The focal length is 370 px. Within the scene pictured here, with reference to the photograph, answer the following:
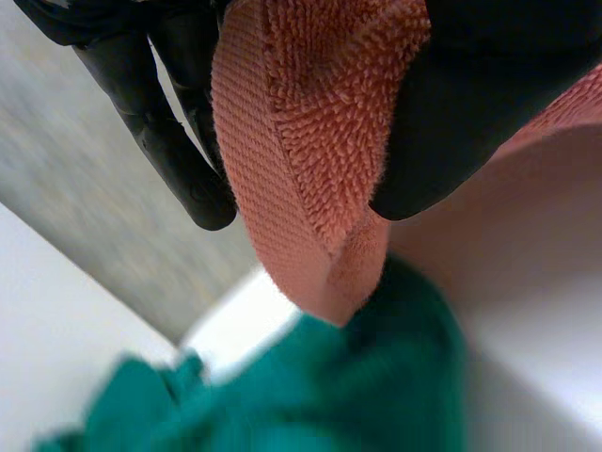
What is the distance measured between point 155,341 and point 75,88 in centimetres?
35.0

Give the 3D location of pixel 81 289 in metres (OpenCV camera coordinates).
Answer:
(-0.286, 0.078, 0.476)

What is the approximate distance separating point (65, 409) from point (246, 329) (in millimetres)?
196

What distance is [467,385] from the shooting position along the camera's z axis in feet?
0.64

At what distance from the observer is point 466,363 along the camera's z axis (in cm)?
20.6

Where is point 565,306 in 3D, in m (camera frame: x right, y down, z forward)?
(0.138, 0.040, 0.191)

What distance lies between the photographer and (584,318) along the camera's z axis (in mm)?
180

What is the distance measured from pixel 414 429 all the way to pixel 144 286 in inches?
17.45

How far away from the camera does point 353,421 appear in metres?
0.21

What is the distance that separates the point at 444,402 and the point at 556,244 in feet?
0.39

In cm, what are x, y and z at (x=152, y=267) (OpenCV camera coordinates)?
(-21.1, 5.5, 52.3)

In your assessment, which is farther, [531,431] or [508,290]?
[508,290]

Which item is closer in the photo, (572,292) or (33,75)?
(572,292)

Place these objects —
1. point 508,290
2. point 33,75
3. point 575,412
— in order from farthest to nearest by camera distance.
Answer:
point 33,75, point 508,290, point 575,412

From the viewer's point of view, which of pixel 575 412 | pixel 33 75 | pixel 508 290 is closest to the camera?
pixel 575 412

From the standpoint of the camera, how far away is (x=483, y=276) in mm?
243

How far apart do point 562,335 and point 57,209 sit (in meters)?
0.54

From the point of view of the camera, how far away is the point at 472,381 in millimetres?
196

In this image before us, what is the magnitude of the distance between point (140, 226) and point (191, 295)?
12.3 cm

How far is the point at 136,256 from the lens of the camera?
1.686ft

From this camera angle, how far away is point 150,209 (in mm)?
501

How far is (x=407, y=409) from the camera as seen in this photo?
197mm

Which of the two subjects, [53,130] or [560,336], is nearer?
[560,336]
